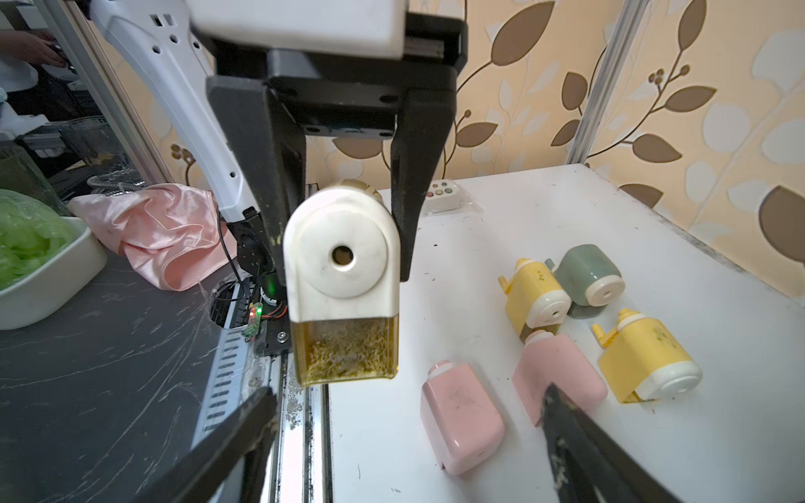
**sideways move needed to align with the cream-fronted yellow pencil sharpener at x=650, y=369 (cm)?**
Right: 24.1 centimeters.

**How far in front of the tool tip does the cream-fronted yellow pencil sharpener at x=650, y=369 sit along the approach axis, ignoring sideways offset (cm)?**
14.3 centimeters.

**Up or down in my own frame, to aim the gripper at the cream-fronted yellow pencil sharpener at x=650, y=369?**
Down.

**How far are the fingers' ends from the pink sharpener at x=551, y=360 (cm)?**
23.5 centimeters.

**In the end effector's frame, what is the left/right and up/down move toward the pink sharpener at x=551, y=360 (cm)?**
Right: 13.8 centimeters, down: 12.9 centimeters.

